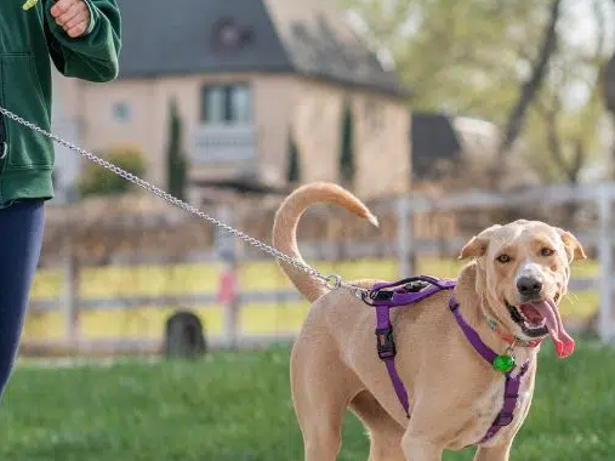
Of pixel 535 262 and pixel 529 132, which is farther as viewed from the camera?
pixel 529 132

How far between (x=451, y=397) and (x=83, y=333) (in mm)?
17276

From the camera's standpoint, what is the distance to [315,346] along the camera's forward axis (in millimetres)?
6215

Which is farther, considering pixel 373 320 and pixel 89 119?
pixel 89 119

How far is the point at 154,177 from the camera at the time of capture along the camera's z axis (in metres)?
60.3

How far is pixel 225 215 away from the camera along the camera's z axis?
2164cm

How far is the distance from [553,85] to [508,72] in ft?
8.18

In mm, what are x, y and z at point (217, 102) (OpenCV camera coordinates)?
(-3061, -4363, 61451)

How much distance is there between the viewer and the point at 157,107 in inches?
2415

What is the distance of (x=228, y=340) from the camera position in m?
21.0

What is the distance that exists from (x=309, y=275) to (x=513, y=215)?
12251 millimetres

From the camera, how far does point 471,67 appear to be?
201 feet

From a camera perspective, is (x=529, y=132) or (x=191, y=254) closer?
(x=191, y=254)

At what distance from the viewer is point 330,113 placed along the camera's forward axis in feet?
208

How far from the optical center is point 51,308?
22.6 meters

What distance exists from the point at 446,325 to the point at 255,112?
5561 cm

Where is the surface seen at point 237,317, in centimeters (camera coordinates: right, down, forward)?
(-83, 103, 2126)

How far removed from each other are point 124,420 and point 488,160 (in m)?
9.73

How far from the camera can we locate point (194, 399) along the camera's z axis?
43.3 feet

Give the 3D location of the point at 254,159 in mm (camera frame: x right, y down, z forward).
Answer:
(-1811, -2407, 61075)

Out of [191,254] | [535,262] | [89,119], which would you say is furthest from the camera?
[89,119]

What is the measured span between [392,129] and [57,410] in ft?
177

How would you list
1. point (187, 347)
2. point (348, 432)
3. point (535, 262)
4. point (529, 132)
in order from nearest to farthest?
1. point (535, 262)
2. point (348, 432)
3. point (187, 347)
4. point (529, 132)
